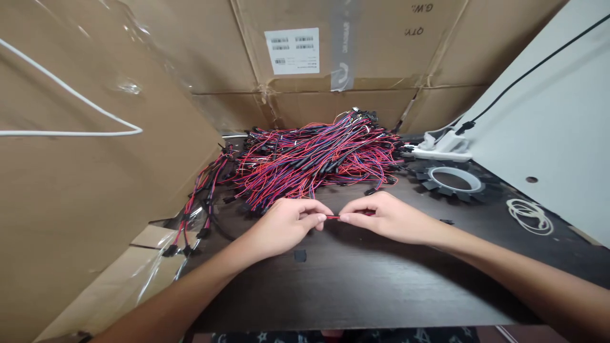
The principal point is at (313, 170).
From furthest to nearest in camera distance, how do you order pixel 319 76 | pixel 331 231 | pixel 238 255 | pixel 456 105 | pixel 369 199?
1. pixel 456 105
2. pixel 319 76
3. pixel 331 231
4. pixel 369 199
5. pixel 238 255

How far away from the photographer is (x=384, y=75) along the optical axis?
0.31 m

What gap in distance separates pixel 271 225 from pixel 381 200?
0.14 meters

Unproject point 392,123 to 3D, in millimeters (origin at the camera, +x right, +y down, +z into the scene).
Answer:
(225, -178, 426)

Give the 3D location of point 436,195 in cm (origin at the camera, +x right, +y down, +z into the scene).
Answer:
(24.5, 6.4, 29.8)

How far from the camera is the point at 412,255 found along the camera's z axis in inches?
8.35

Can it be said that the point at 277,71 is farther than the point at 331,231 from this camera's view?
Yes

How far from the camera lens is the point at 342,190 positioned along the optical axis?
1.029ft

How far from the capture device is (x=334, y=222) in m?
0.26

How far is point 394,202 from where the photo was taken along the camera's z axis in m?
0.18

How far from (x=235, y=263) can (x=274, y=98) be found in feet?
1.43

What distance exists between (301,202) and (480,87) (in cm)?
51.1

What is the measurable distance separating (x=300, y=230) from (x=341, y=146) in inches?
8.44

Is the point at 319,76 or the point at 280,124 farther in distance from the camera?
the point at 280,124

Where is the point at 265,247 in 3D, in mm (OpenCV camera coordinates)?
(-50, 107, 157)

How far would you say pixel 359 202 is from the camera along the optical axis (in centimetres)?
20.2

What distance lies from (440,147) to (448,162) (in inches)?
2.17

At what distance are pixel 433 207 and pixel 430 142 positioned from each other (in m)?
0.21

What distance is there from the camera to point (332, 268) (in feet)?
0.67

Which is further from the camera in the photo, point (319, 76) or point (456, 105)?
point (456, 105)

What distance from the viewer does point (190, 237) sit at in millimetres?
253

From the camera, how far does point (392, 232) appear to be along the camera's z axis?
0.545ft

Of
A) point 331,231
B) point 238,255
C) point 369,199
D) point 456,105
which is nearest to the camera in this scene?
point 238,255
